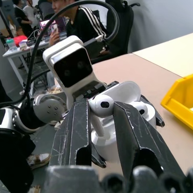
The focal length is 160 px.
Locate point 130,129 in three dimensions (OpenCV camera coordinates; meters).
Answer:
(0.014, 0.014, 0.068)

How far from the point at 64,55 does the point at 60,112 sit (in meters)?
0.138

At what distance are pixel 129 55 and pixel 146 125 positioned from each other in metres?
0.717

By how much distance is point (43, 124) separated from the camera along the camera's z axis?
0.308 metres

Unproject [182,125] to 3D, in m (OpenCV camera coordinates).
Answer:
(0.173, 0.058, 0.325)

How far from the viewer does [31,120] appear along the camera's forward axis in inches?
11.69

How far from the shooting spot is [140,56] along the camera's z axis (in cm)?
70.3

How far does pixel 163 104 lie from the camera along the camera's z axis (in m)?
0.351

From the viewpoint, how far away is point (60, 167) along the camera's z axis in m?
0.044

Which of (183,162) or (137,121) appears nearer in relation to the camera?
(137,121)

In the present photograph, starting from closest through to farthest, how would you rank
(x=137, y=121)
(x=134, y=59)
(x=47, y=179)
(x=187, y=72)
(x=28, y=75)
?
(x=47, y=179), (x=137, y=121), (x=28, y=75), (x=187, y=72), (x=134, y=59)

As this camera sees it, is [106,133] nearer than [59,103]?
Yes

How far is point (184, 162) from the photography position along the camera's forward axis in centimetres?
26.4

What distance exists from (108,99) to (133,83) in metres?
0.076

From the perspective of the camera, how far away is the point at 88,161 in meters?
0.061

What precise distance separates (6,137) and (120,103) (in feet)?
0.979

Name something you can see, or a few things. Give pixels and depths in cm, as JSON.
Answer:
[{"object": "earbuds", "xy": [100, 105], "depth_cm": 9.8}]

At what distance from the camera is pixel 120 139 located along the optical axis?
80 mm
